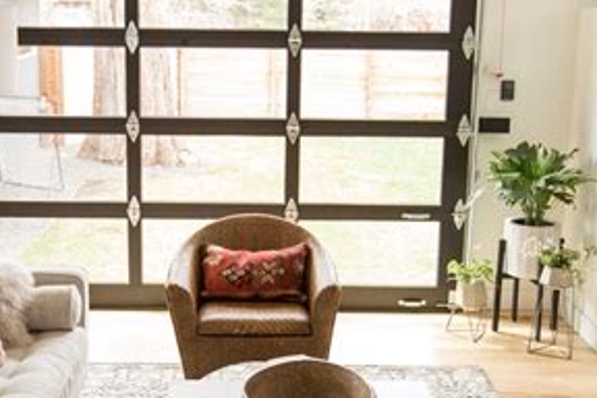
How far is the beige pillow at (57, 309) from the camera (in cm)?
570.3
